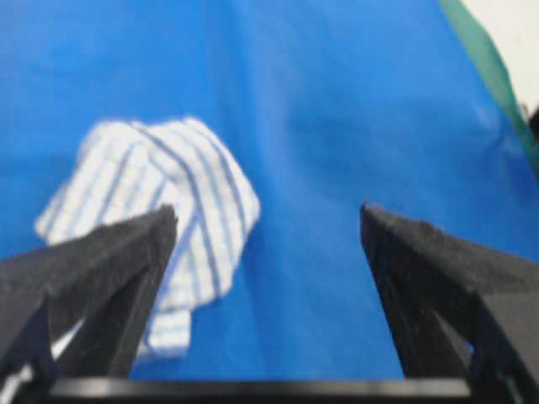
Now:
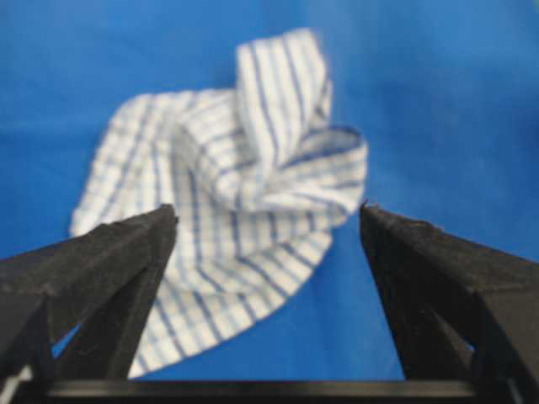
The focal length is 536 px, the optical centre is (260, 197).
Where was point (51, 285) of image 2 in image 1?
on the gripper
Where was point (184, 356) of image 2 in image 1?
hidden
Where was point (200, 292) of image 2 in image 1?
hidden
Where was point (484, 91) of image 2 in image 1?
[434, 116]
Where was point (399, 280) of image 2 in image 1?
on the gripper
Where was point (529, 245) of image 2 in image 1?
hidden
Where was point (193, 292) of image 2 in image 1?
hidden
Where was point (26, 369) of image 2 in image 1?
on the gripper
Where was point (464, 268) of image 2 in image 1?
on the gripper
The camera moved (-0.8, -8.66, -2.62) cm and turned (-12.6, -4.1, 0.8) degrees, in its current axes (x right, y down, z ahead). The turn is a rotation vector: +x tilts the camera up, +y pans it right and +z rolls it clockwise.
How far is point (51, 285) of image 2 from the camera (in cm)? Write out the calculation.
In image 1: it moves with the camera, so can't triangulate
Estimated depth ≈ 9.6 cm
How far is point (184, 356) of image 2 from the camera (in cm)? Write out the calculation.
In image 1: hidden, so can't triangulate
Estimated depth ≈ 38.3 cm
